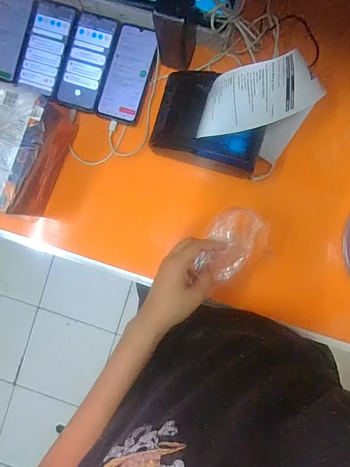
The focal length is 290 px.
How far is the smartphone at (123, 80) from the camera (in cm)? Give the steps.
Edges: (143, 29), (115, 120)
Real span parallel to the image plane ≈ 16.4 cm
Span in pixels = √((143 − 115)² + (120 − 29)²) = 95 px
Depth = focal length × real span / span in pixels = 290 × 16.4 / 95 = 50.1 cm
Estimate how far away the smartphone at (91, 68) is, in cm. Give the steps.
Edges: (102, 17), (76, 109)
Real span parallel to the image plane ≈ 16.5 cm
Span in pixels = √((102 − 76)² + (109 − 17)²) = 96 px
Depth = focal length × real span / span in pixels = 290 × 16.5 / 96 = 49.8 cm
